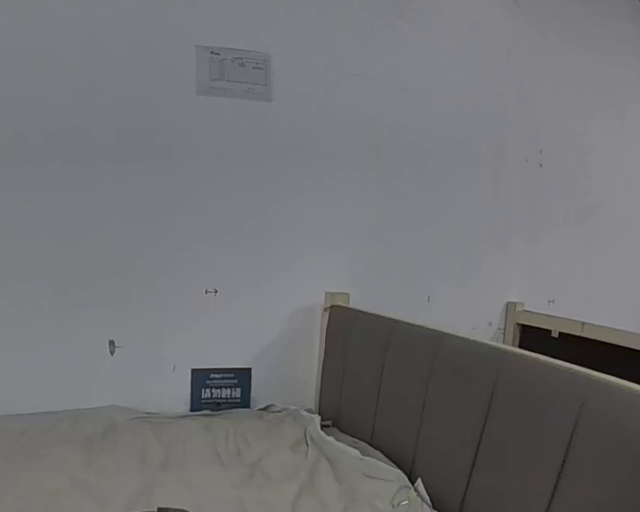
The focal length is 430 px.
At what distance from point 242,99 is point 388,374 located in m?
0.83

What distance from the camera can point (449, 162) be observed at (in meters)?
1.51

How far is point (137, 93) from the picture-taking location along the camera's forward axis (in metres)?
1.08

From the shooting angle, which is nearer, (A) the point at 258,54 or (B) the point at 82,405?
(B) the point at 82,405

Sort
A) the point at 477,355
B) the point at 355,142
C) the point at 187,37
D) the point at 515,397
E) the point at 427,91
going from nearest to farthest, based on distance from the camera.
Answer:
the point at 515,397, the point at 477,355, the point at 187,37, the point at 355,142, the point at 427,91

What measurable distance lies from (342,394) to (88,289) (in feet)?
2.33

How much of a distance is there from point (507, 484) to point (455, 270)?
1.04 metres

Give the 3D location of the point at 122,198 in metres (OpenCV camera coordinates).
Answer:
(-0.507, -0.165, 1.056)

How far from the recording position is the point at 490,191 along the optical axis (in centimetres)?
160.0

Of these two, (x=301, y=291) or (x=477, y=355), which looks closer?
(x=477, y=355)

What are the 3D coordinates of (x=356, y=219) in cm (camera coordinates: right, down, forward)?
(11.4, -11.2, 134.7)

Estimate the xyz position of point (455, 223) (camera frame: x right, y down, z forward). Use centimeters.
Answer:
(48.2, -12.2, 152.1)

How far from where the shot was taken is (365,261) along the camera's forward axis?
4.461ft

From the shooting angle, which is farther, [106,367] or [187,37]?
[187,37]

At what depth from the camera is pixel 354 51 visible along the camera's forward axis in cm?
136.6

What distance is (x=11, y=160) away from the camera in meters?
0.93

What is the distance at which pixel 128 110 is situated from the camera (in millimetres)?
1065

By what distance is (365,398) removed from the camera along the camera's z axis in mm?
939

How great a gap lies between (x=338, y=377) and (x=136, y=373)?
539 mm

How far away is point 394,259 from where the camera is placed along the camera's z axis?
140.7cm

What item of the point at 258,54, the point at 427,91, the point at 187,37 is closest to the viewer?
the point at 187,37

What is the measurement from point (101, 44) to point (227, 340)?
91.9 cm

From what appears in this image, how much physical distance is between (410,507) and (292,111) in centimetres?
106.0
